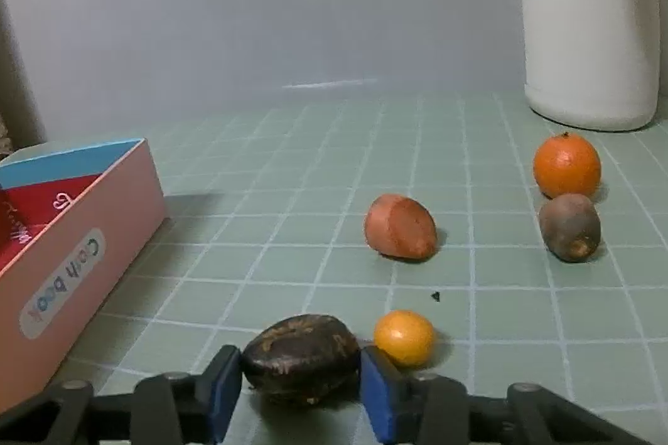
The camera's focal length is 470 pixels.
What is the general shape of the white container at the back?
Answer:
Roughly cylindrical
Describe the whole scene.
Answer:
A gripper with blue-tipped fingers is around a dark, rounded object on a pale green surface marked with a light grid. Several orange, reddish and brown produce-like items are spread out beyond it. A pink open box sits on the left and a white container stands at the back right.
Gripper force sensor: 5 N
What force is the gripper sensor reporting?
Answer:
5 N
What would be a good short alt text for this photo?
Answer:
A robot gripper closes around a dark brown object on a green gridded surface, with fruit-like items and a pink box nearby.
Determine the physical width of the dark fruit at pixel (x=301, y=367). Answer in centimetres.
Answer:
3.3
